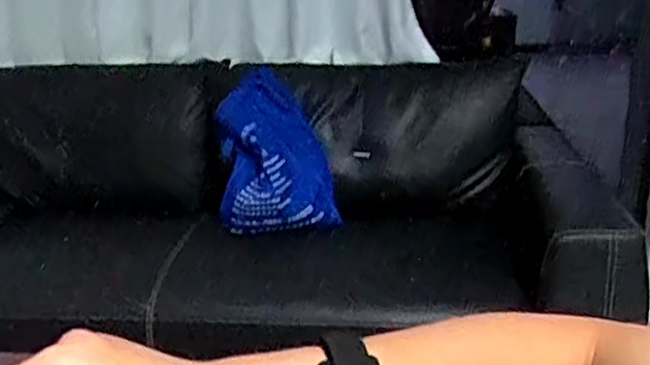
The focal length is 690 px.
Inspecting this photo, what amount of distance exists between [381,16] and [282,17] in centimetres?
27.7

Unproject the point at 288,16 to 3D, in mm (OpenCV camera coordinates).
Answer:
(-99, -449, 1879)

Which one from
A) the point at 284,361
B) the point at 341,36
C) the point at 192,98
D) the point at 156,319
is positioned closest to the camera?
the point at 284,361

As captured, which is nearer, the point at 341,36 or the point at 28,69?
the point at 341,36

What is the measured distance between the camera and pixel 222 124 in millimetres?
2029

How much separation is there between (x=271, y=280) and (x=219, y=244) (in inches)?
6.14

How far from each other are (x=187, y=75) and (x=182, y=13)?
0.577ft

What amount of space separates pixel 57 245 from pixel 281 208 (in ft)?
2.661

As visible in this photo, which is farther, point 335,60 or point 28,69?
point 28,69

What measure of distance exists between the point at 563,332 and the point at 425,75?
5.433 ft

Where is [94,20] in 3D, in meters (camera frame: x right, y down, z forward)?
(-0.702, -0.492, 2.109)

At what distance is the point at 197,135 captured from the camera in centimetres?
214.0

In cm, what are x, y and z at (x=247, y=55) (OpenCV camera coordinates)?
(-22.4, -36.8, 200.9)

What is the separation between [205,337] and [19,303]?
78.5 centimetres

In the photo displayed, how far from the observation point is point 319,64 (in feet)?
6.628

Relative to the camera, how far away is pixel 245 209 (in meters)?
1.723

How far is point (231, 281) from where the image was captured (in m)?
1.621

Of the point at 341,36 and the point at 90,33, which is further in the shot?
the point at 90,33

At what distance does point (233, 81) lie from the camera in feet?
6.351

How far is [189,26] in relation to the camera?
199.7 cm

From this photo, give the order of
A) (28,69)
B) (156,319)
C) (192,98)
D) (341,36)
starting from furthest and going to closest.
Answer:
(28,69), (192,98), (341,36), (156,319)

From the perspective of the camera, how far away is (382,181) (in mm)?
2069

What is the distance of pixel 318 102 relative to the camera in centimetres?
204.8
